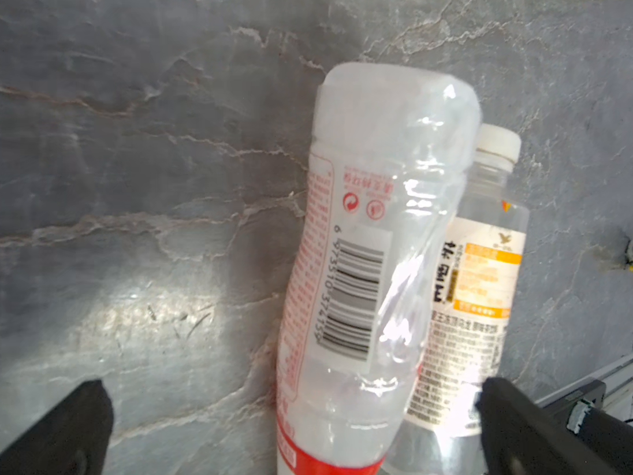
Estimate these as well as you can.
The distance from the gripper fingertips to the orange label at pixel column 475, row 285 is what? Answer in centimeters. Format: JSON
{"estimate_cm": 10.7}
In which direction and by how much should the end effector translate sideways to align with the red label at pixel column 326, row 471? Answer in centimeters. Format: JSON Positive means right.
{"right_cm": 1.6}
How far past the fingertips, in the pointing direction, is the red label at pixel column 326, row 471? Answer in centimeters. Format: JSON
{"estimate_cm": 2.3}
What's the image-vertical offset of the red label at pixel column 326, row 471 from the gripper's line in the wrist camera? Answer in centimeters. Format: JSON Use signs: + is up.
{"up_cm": -6.7}
